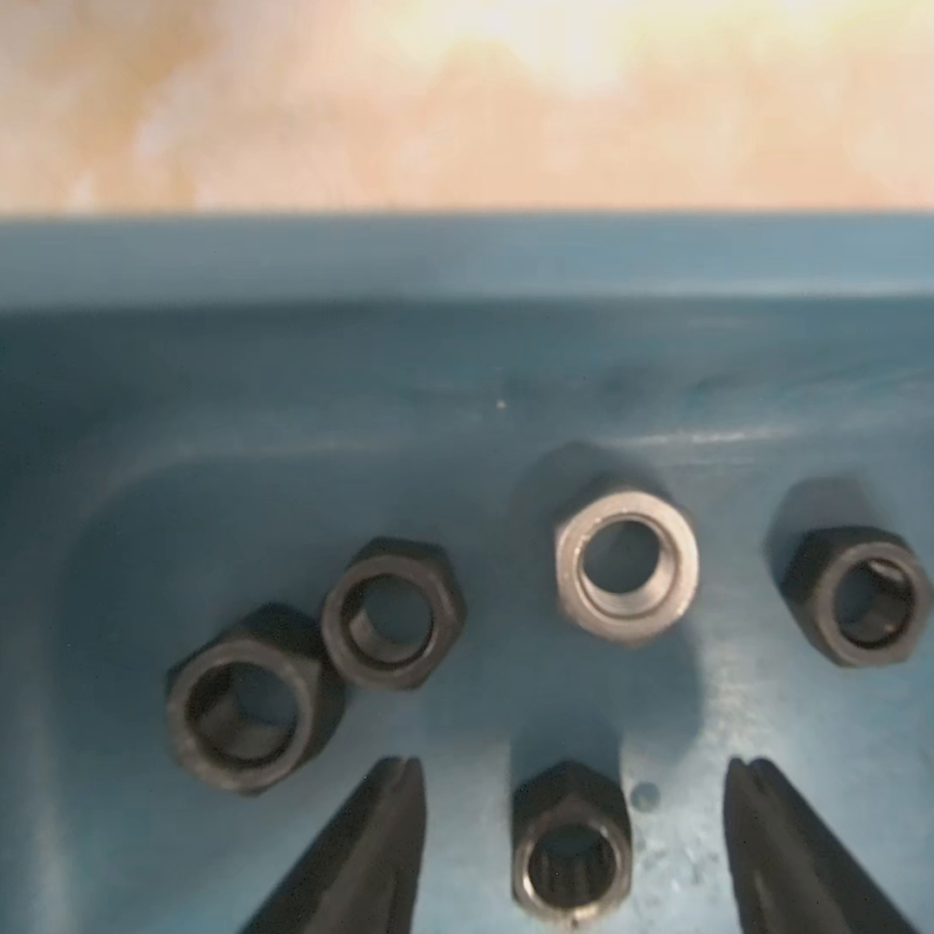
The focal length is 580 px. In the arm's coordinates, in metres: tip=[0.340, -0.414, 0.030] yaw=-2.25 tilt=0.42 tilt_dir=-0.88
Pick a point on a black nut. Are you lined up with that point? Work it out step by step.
Black nut: at (570, 844)
Going straight down, the gripper lands at: (552, 741)
Error right in the picture: about 0.002 m
Error up in the picture: about -0.017 m
Picture right, in the arm's axes = (cos(yaw), sin(yaw)) = (cos(-2.25), sin(-2.25)) = (-0.628, -0.778)
Picture up, in the arm's axes = (-sin(yaw), cos(yaw)) = (0.778, -0.628)
Move = error right * picture right + error up * picture up = 0.002 * (-0.628, -0.778) + (-0.017) * (0.778, -0.628) = (-0.014, 0.009) m
New position = tip + move = (0.340, -0.414) + (-0.014, 0.009) = (0.326, -0.405) m
Distance to move = sqrt((-0.014)^2 + 0.009^2) = 0.017 m
Lined up (within 0.02 m)? 0.017 < 0.02, so yes
